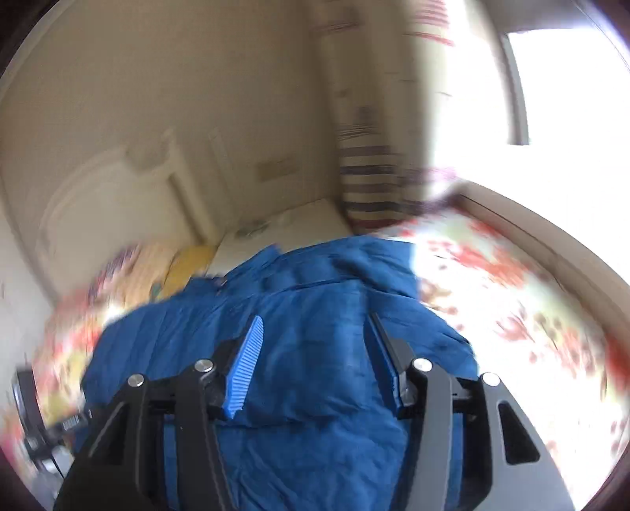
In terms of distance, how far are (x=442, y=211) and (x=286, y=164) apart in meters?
0.764

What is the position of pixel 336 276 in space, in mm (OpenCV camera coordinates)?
(27, 21, 290)

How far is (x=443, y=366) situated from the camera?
15.9 cm

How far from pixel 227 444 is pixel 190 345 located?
11.7 centimetres

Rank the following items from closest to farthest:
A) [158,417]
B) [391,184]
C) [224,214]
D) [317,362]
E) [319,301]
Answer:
[158,417] < [317,362] < [319,301] < [391,184] < [224,214]

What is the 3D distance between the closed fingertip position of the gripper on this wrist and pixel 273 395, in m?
0.088

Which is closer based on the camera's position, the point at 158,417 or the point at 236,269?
the point at 158,417

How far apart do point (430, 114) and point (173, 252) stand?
1.116 metres

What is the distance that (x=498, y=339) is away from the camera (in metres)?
0.181

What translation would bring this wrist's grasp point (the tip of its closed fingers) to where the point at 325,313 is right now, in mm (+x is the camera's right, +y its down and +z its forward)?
(9, 14, 89)

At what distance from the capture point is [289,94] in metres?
0.838

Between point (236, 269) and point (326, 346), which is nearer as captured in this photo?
point (326, 346)

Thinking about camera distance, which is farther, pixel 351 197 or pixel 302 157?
pixel 302 157

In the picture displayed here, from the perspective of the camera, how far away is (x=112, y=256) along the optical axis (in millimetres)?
1016

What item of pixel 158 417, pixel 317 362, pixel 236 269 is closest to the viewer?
pixel 158 417

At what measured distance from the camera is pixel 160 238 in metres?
1.023

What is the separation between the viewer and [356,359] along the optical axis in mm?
179

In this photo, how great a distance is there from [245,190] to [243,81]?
0.492 meters

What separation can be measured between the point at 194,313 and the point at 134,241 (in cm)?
107.8

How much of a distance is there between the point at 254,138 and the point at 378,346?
102.4 cm

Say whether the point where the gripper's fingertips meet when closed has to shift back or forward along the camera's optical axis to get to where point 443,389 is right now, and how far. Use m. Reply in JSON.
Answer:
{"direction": "back", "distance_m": 0.070}

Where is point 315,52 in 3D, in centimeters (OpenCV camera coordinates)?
(0.6, -86.5, 74.8)

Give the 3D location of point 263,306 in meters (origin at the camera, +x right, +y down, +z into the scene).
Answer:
(-0.052, 0.050, 0.246)

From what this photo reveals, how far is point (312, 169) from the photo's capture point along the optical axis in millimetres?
1011

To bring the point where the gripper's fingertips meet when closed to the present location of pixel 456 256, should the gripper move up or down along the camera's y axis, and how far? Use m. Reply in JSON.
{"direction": "up", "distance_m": 0.039}

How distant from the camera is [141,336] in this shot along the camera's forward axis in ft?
0.854

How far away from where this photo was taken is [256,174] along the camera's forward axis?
0.989m
